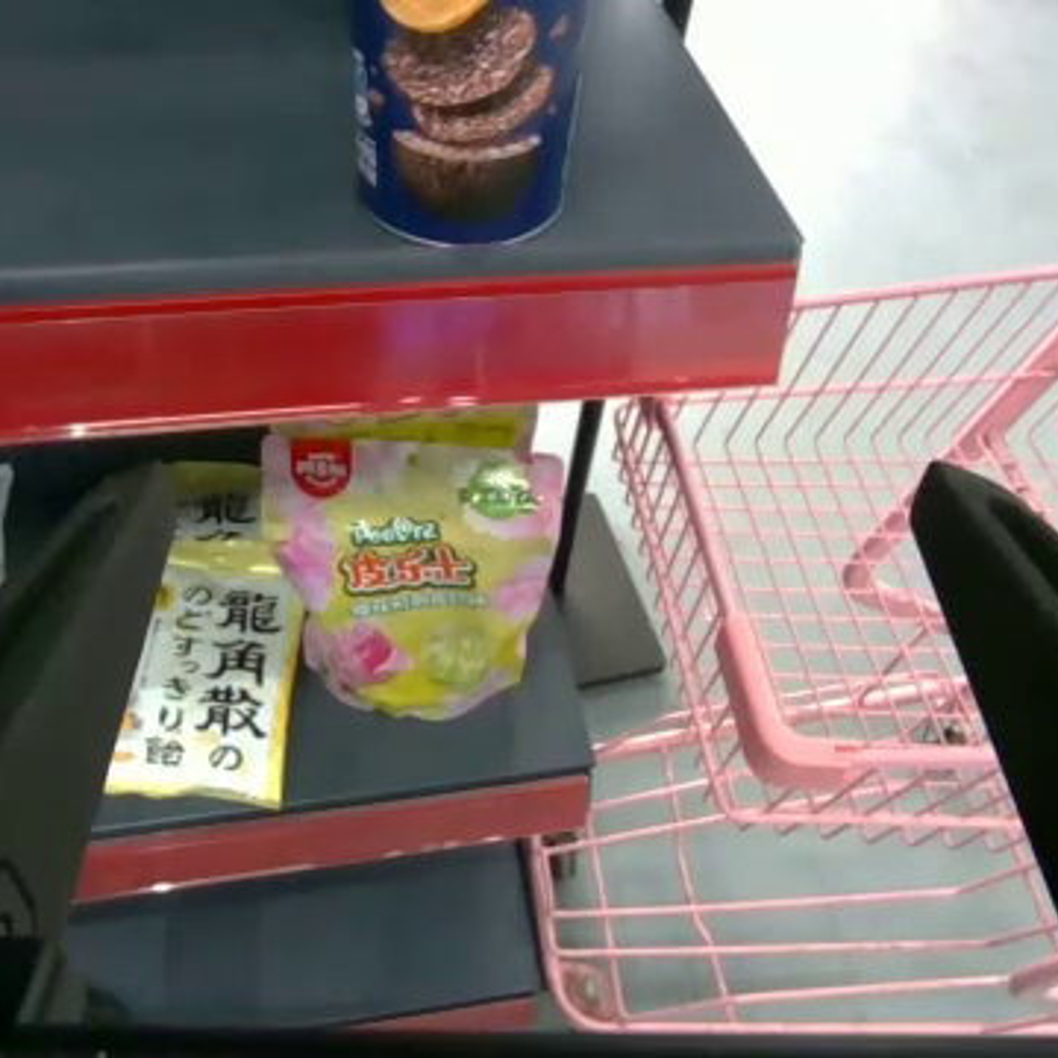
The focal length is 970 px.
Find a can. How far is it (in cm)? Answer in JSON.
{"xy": [462, 60], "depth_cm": 24.5}
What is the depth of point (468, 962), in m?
0.94
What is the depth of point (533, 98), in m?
0.26
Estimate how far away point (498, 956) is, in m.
0.95
